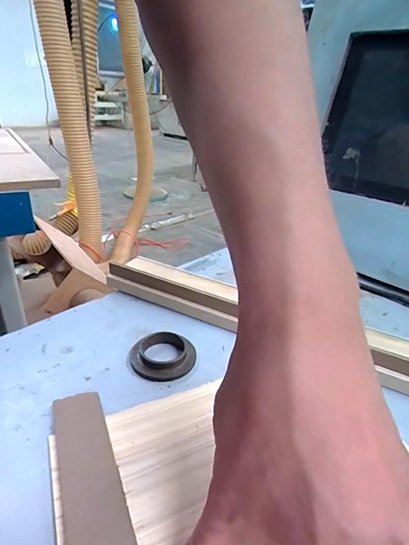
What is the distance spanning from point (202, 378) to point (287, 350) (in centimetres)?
17.0

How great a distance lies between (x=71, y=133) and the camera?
1859 millimetres

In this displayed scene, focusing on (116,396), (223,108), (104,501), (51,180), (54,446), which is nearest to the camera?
(223,108)

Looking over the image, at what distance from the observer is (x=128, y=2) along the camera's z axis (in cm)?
202.4

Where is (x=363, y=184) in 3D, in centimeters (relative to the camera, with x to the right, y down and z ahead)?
(20.2, -11.2, 43.3)

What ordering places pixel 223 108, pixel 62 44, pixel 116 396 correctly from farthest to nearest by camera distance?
pixel 62 44, pixel 116 396, pixel 223 108

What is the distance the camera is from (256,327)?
12.4 cm

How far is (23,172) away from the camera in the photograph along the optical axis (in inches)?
31.61

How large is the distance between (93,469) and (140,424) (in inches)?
1.59

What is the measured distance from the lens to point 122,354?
292 millimetres

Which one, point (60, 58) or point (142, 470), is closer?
point (142, 470)

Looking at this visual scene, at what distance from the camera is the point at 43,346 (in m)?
0.30

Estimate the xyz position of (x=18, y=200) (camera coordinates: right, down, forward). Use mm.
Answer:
(-402, -155, 734)

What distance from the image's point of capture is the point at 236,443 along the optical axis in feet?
0.41

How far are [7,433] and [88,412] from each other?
0.171 feet

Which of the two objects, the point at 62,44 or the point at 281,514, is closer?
the point at 281,514

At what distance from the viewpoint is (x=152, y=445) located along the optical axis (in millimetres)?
214

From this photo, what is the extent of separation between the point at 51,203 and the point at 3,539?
238.9 centimetres

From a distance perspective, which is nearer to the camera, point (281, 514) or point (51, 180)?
point (281, 514)

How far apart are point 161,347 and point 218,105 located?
21.3 centimetres

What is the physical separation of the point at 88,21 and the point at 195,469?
7.957ft

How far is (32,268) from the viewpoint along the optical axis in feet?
7.24

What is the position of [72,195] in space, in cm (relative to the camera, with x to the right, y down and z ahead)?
(-86.3, -50.0, 222.3)
